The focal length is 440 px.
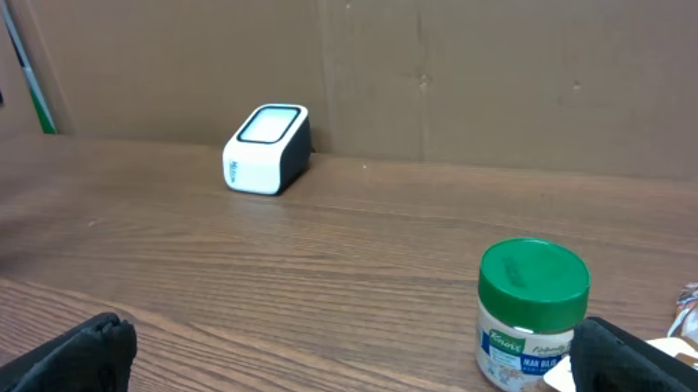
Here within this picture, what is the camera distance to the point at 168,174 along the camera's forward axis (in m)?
0.684

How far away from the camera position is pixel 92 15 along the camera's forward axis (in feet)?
2.576

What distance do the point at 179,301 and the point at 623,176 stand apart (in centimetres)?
53.7

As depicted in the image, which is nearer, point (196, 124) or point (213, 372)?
point (213, 372)

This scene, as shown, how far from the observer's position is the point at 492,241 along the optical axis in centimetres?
45.1

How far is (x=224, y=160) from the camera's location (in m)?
0.594

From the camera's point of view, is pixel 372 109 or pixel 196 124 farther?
pixel 196 124

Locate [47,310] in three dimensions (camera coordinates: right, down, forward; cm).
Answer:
(-27.6, 10.5, 41.4)

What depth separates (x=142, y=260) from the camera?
47.7 cm

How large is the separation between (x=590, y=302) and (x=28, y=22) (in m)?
1.056

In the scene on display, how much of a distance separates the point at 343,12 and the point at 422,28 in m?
0.113

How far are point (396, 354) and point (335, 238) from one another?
17.4 centimetres

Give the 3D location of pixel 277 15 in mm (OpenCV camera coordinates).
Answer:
(-103, -263, 637)

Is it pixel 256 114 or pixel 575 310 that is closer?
pixel 575 310

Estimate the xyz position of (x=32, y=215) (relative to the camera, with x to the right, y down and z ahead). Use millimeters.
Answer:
(-420, 25, 596)

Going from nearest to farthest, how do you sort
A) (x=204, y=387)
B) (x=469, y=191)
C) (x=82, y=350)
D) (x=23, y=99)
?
(x=82, y=350)
(x=204, y=387)
(x=469, y=191)
(x=23, y=99)

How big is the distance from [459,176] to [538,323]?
35.3 centimetres

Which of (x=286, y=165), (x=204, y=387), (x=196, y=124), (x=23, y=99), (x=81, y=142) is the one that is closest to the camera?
(x=204, y=387)

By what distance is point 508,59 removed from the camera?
543mm

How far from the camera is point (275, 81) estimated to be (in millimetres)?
690

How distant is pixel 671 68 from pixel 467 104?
23.2 cm

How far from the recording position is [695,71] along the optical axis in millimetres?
473

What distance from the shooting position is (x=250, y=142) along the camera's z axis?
1.928 feet
